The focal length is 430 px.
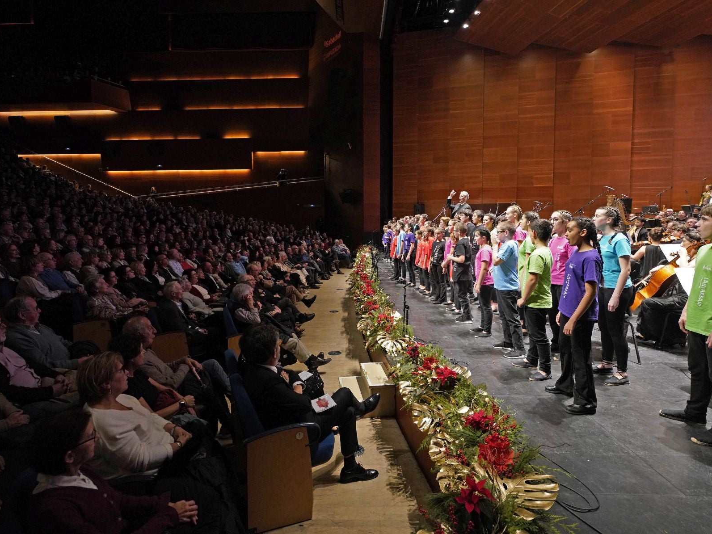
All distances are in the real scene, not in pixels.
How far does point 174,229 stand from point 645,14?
13610 millimetres

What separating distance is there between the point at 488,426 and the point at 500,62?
1547 cm

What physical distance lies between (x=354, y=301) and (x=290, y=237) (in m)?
6.35

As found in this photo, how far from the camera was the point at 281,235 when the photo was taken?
13847 mm

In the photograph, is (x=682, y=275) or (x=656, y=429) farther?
(x=682, y=275)

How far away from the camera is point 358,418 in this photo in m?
3.39

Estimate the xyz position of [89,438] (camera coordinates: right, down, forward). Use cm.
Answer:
(-91, 59, 149)

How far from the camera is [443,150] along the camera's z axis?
621 inches

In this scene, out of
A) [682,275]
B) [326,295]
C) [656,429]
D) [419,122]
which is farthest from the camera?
[419,122]

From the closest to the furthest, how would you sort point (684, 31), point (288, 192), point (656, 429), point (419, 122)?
point (656, 429) < point (684, 31) < point (419, 122) < point (288, 192)

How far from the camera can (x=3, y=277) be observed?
5159 mm

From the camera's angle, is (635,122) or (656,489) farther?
(635,122)

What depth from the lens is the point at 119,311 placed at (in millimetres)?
4567

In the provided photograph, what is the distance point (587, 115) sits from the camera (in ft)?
47.6

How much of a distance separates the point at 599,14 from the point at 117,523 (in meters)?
14.6

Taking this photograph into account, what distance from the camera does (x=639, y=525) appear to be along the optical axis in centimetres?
206

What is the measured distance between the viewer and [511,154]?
600 inches

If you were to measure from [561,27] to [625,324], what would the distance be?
39.7 ft

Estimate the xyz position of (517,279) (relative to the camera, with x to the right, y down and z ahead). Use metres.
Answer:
(1.80, 0.14, 4.82)

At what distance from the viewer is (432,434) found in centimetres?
245

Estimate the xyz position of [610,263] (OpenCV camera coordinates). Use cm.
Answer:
(239, -3, 406)

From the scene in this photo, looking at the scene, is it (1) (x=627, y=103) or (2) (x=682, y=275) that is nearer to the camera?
(2) (x=682, y=275)

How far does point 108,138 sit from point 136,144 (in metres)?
1.24
